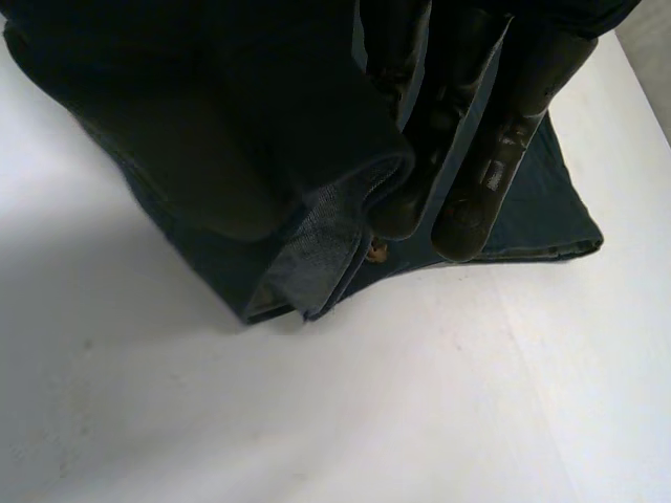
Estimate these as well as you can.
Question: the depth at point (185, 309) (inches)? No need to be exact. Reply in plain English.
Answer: About 6 in from the camera.

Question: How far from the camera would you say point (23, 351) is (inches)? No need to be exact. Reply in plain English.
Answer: That's 5 in.

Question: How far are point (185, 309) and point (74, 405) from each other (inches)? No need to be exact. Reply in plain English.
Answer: Around 2 in, point to point.

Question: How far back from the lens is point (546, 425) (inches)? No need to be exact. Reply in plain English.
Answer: Somewhere near 10 in.

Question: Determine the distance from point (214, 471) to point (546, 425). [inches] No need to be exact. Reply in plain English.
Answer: Straight line: 8 in.

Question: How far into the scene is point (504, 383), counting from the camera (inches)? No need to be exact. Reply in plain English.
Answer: Estimated at 10 in.

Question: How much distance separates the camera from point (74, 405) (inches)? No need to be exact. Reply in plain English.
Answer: The depth is 5 in.

